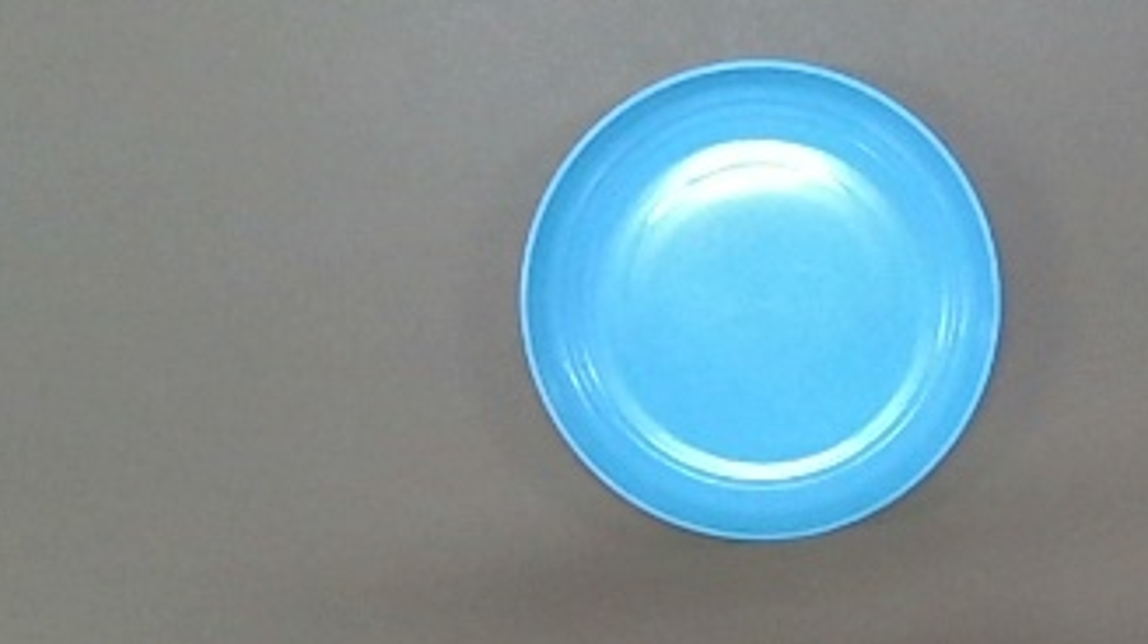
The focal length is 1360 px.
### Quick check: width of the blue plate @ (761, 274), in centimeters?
19.7 cm or so.

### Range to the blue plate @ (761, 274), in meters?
The camera is 0.576 m from the blue plate @ (761, 274).

